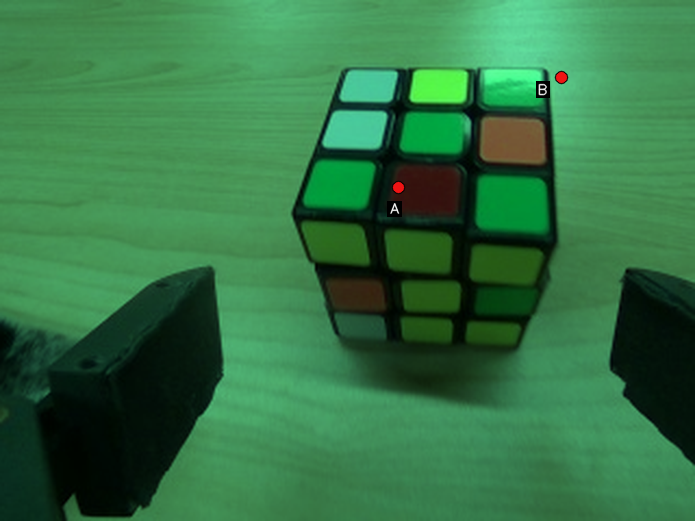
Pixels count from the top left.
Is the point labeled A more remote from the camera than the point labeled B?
No.
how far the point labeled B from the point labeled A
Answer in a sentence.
The point labeled A lies at a distance from the point labeled B of about 0.144 m.
